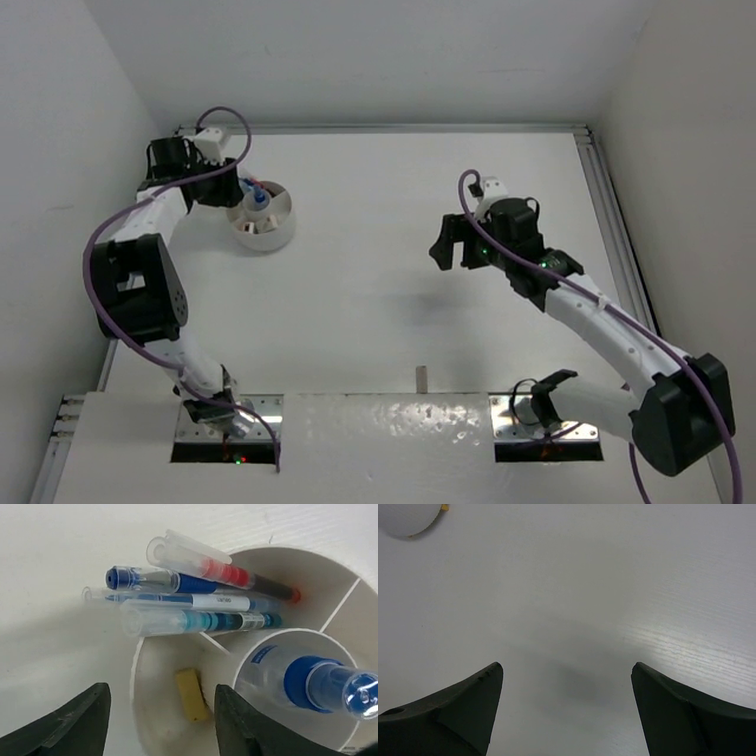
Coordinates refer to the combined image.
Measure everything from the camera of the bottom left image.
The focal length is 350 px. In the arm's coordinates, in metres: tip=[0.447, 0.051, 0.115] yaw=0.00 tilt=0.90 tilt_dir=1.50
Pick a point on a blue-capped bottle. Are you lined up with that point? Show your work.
Blue-capped bottle: pixel (321, 684)
Going straight down, the gripper lands at: (154, 677)
Offset right in the image: about 0.057 m
Offset up in the image: about 0.004 m
Image right, in the arm's axes = (cos(yaw), sin(yaw)) = (cos(0.00), sin(0.00)) = (1.000, 0.000)
Image up, in the arm's axes = (-sin(yaw), cos(yaw)) = (0.000, 1.000)
Move = offset right * image right + offset up * image up = 0.057 * (1.000, 0.000) + 0.004 * (0.000, 1.000) = (0.057, 0.004) m
New position = tip + move = (0.447, 0.051) + (0.057, 0.004) = (0.504, 0.055) m
Length of the move = sqrt(0.057^2 + 0.004^2) = 0.057 m
Lined up (within 0.02 m)? 0.057 >= 0.02, so no
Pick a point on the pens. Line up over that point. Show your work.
Pens: pixel (189, 605)
Going straight down, the gripper lands at: (154, 677)
Offset right in the image: about 0.013 m
Offset up in the image: about 0.037 m
Image right, in the arm's axes = (cos(yaw), sin(yaw)) = (cos(0.00), sin(0.00)) = (1.000, 0.000)
Image up, in the arm's axes = (-sin(yaw), cos(yaw)) = (0.000, 1.000)
Move = offset right * image right + offset up * image up = 0.013 * (1.000, 0.000) + 0.037 * (0.000, 1.000) = (0.013, 0.037) m
New position = tip + move = (0.447, 0.051) + (0.013, 0.037) = (0.460, 0.088) m
Length of the move = sqrt(0.013^2 + 0.037^2) = 0.039 m
Lined up already (within 0.02 m)? 0.039 >= 0.02, so no
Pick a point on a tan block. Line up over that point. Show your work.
Tan block: pixel (191, 694)
Going straight down, the gripper lands at: (154, 677)
Offset right in the image: about 0.021 m
Offset up in the image: about -0.009 m
Image right, in the arm's axes = (cos(yaw), sin(yaw)) = (cos(0.00), sin(0.00)) = (1.000, 0.000)
Image up, in the arm's axes = (-sin(yaw), cos(yaw)) = (0.000, 1.000)
Move = offset right * image right + offset up * image up = 0.021 * (1.000, 0.000) + (-0.009) * (0.000, 1.000) = (0.021, -0.009) m
New position = tip + move = (0.447, 0.051) + (0.021, -0.009) = (0.468, 0.042) m
Length of the move = sqrt(0.021^2 + (-0.009)^2) = 0.023 m
Lined up already (within 0.02 m)? 0.023 >= 0.02, so no
